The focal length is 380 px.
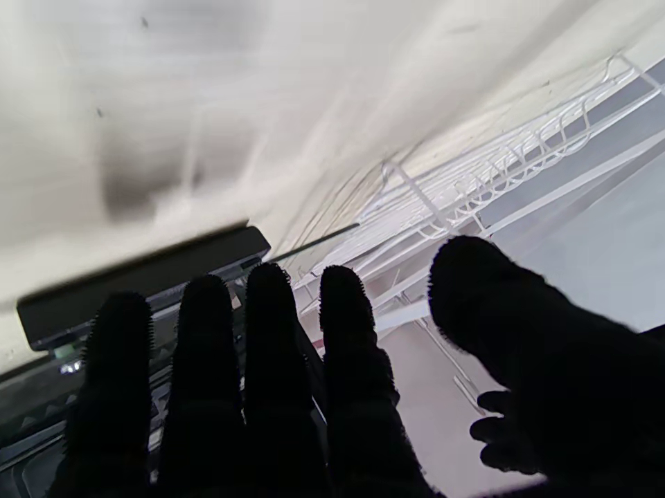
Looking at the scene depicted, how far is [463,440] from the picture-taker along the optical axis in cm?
70.7

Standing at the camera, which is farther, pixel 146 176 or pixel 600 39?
pixel 600 39

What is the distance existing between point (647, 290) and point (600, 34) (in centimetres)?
87.4

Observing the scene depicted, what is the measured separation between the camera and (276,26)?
0.316 feet

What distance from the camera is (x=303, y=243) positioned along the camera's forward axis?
0.354 m

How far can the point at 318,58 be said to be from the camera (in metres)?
0.118

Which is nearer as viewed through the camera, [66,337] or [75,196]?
[75,196]

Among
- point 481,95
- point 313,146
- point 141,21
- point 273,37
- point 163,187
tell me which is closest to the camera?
point 141,21

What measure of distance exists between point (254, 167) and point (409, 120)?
0.101 meters

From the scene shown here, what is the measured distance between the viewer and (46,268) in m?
0.134

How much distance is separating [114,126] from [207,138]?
0.032 meters

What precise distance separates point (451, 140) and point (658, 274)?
0.897m

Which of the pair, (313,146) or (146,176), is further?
(313,146)

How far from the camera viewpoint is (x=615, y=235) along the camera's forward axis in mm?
954

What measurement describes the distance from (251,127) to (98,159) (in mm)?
50

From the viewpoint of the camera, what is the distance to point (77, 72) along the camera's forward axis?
7.5 centimetres

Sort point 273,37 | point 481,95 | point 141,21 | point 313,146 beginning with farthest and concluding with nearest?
point 481,95 → point 313,146 → point 273,37 → point 141,21

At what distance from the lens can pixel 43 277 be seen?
0.139m

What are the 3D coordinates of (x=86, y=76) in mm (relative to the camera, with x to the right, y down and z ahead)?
(-53, -37, 77)

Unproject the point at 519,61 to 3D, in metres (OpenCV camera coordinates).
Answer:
(0.113, -0.114, 0.235)

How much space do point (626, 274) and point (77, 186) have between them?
1150 millimetres

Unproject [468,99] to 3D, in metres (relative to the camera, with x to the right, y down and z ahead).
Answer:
(0.085, -0.094, 0.244)

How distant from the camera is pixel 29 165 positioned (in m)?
0.089
